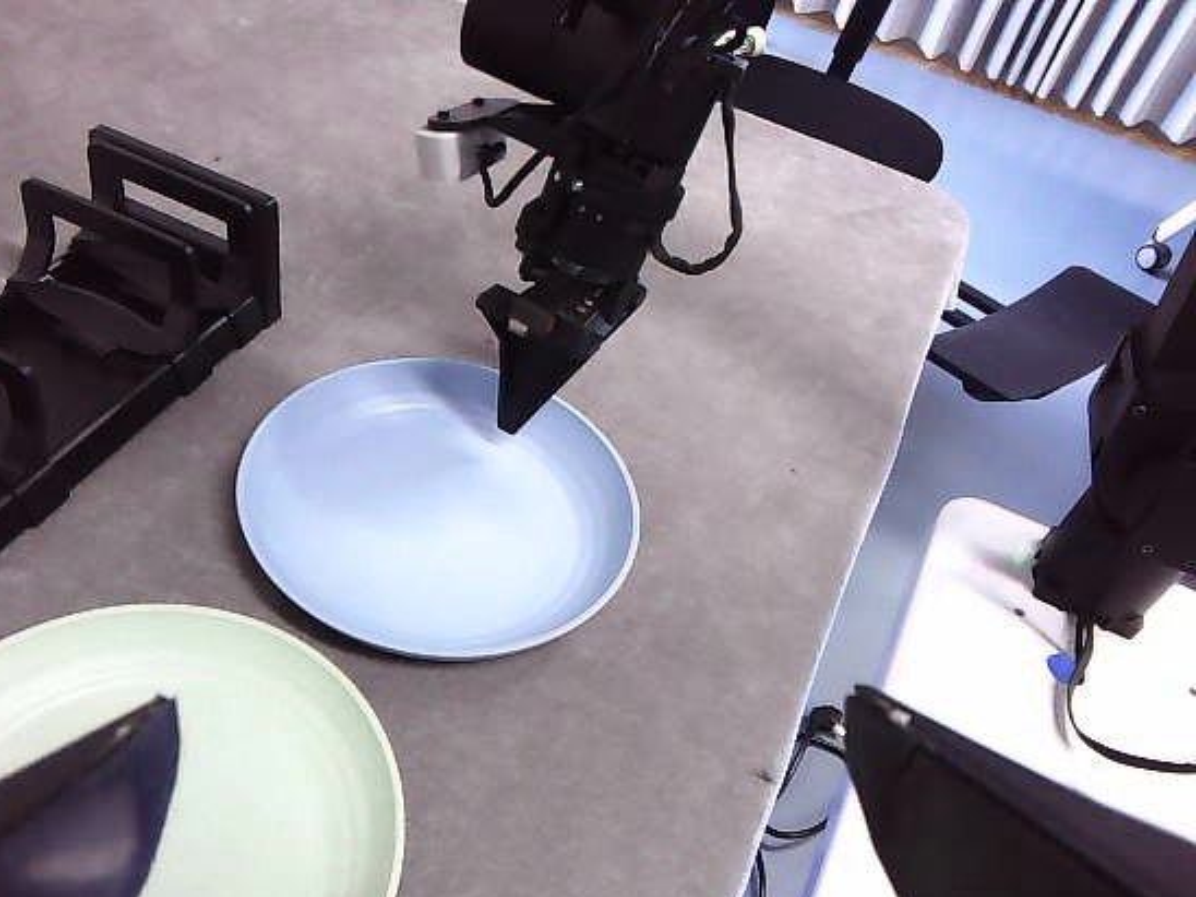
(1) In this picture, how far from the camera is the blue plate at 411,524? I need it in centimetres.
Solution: About 50.7 centimetres.
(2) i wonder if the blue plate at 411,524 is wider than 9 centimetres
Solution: Yes.
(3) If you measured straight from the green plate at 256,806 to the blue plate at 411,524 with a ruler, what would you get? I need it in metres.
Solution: About 0.167 metres.
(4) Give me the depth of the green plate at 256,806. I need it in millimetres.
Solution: About 394 millimetres.
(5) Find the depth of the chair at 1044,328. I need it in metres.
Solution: About 1.374 metres.
